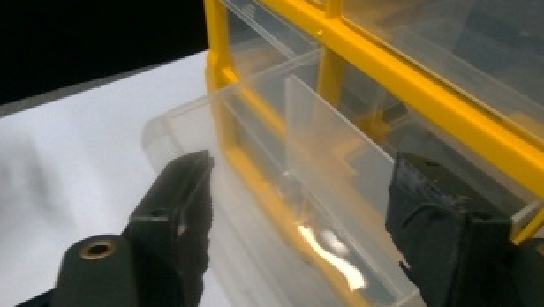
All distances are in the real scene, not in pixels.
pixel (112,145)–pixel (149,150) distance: 12 in
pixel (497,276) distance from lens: 3 in
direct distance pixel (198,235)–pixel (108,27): 40 in
